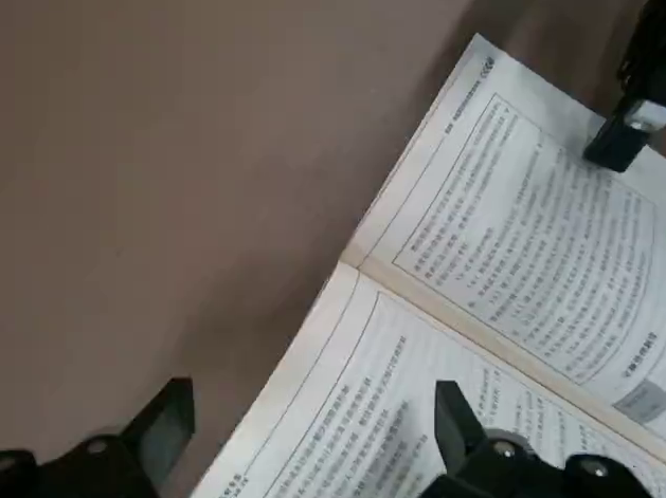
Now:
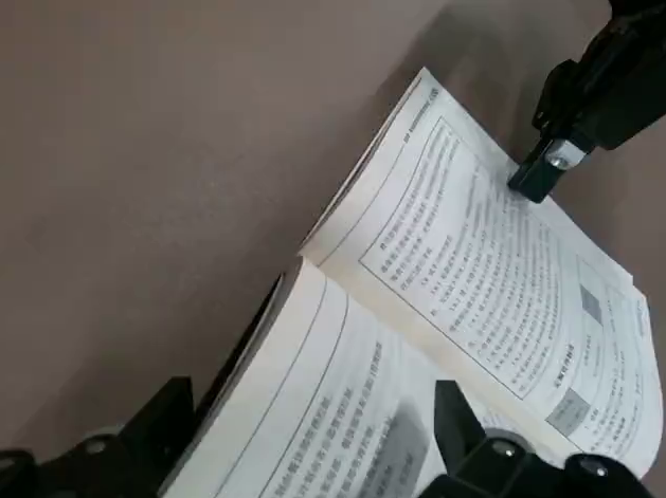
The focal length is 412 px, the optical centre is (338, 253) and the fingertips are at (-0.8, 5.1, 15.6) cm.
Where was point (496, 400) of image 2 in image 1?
[547, 383]
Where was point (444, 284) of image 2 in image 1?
[482, 278]
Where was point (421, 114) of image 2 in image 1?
[470, 97]
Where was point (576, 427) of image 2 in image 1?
[655, 417]
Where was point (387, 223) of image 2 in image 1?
[418, 224]
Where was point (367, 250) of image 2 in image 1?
[400, 251]
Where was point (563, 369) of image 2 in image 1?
[637, 359]
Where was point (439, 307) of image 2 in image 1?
[478, 299]
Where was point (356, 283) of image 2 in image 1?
[390, 283]
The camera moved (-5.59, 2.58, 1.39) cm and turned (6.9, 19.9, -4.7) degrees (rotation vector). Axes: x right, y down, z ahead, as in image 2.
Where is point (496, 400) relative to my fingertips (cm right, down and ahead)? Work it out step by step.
Same point in image 1: (547, 383)
Lens distortion: small
With the camera's turn undone = (547, 383) rotated by (-6.9, -19.9, 4.7) degrees = (382, 434)
Shift in x = 382 - 496 = -114 px
Pixels from centre = 382 - 338 = 44 px
Depth = (focal length * move right - pixels from centre * move ahead) / shift = (412 * (-5.59) - 44 * 1.39) / (-114) = (-2303.08 - 61.16) / (-114) = -2364.24 / (-114) = 20.7 cm
Right of the camera = (x - centre x) * depth / focal length = (496 - 338) * 20.7 / 412 = 7.9 cm
Down from the camera = (y - centre y) * depth / focal length = (400 - 253) * 20.7 / 412 = 7.4 cm
From the fingertips = (right, down, depth) - fingertips = (7.9, 7.4, 20.7) - (-0.8, 5.1, 15.6) = (8.7, 2.3, 5.1) cm
If I closed now, would that point be between the fingertips? no
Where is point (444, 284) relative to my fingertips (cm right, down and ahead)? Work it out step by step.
Same point in image 1: (482, 278)
Lens distortion: small
With the camera's turn undone = (482, 278) rotated by (-6.9, -19.9, 4.7) degrees = (330, 332)
Shift in x = 330 - 444 = -114 px
Pixels from centre = 330 - 338 = -8 px
Depth = (focal length * move right - pixels from centre * move ahead) / shift = (412 * (-5.59) - (-8) * 1.39) / (-114) = (-2303.08 - (-11.12)) / (-114) = -2291.96 / (-114) = 20.1 cm
Right of the camera = (x - centre x) * depth / focal length = (444 - 338) * 20.1 / 412 = 5.2 cm
Down from the camera = (y - centre y) * depth / focal length = (284 - 253) * 20.1 / 412 = 1.5 cm
From the fingertips = (right, down, depth) - fingertips = (5.2, 1.5, 20.1) - (-0.8, 5.1, 15.6) = (6.0, -3.6, 4.5) cm
If I closed now, would that point be between the fingertips? no
